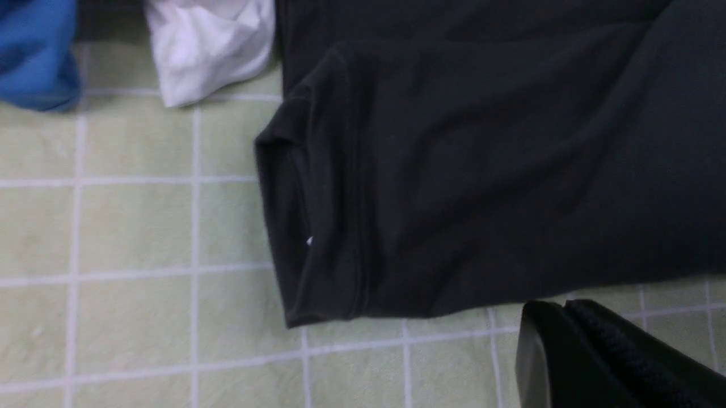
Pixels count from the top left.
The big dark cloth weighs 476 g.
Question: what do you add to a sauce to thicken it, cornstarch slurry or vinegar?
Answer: cornstarch slurry

Question: I'm wondering how far the spot at x=210, y=278 is from the tiny white fleck seen at x=309, y=241.
Answer: 5.1 cm.

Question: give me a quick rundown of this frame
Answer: A large piece of dark fabric lies on a pale surface with a grid pattern, with white and blue cloth at the upper left and a black gripper part at the lower right.

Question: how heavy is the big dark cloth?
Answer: The big dark cloth weighs 476 g.

Question: Would the blue garment seen at x=37, y=54 be more than 30 cm from the camera in this shot?
Answer: Nope.

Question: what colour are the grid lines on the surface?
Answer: white

Question: please estimate depth for the spot at x=210, y=278
Answer: 22.4 cm.

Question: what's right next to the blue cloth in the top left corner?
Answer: a bunched white cloth

Question: What is the depth value of the tiny white fleck seen at x=309, y=241?
Answer: 20.8 cm.

